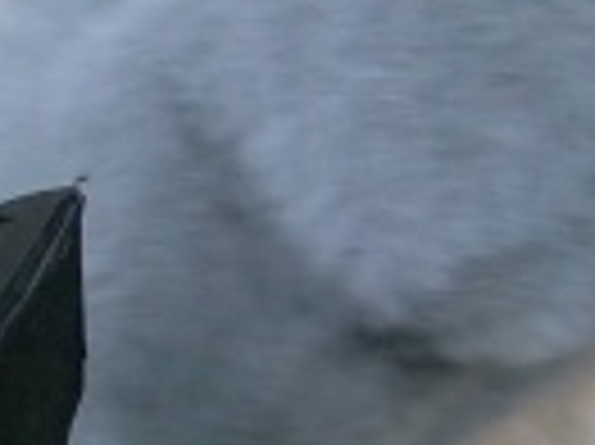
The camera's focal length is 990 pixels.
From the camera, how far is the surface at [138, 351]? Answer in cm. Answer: 13.5 cm.
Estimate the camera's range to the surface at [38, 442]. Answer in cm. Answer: 8.5 cm.
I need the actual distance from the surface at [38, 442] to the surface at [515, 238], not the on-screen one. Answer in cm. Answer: 6.6 cm.
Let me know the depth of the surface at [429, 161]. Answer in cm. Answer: 14.1 cm.
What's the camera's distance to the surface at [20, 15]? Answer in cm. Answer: 16.2 cm.
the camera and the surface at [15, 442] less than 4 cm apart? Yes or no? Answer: No.
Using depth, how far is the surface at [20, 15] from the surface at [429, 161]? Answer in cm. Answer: 7.3 cm.
